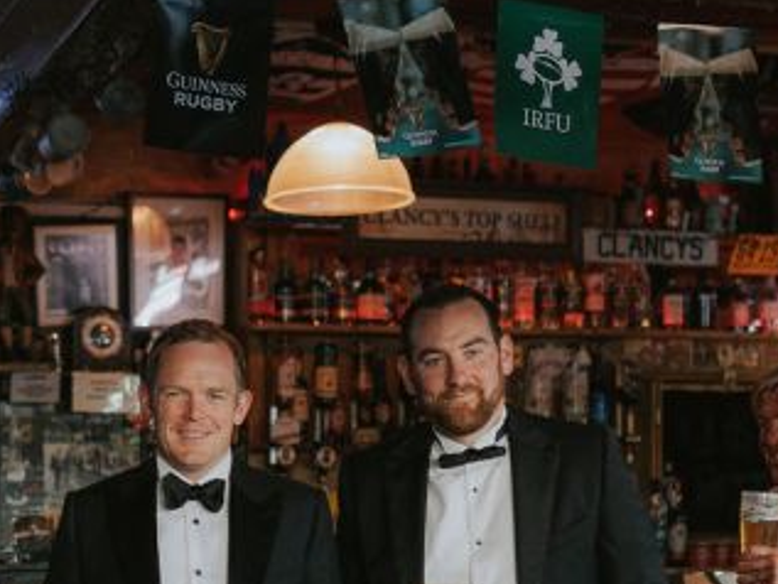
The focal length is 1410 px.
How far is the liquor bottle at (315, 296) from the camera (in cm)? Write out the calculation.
Opposite edges: (319, 260), (316, 325)
True span: about 32.7 cm
Span in pixels = sqrt((319 - 316)^2 + (325 - 260)^2) = 65 px
Distance from the camera = focal length * true span / span in pixels = 1410 * 32.7 / 65 = 709.3 cm
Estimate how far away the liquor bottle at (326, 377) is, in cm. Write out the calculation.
Opposite edges: (326, 343), (326, 404)
True span: about 30.9 cm
Span in pixels = 404 - 343 = 61 px
Distance from the camera = focal length * true span / span in pixels = 1410 * 30.9 / 61 = 714.2 cm
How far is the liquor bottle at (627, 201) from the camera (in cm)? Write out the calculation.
Opposite edges: (629, 169), (628, 227)
True span: about 31.1 cm
Span in pixels = sqrt((629 - 628)^2 + (227 - 169)^2) = 58 px
Distance from the camera = focal length * true span / span in pixels = 1410 * 31.1 / 58 = 756.1 cm
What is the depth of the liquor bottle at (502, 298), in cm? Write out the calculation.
Opposite edges: (501, 259), (502, 327)
True span: about 36.2 cm
Span in pixels = sqrt((502 - 501)^2 + (327 - 259)^2) = 68 px
Distance from the camera = focal length * true span / span in pixels = 1410 * 36.2 / 68 = 750.6 cm
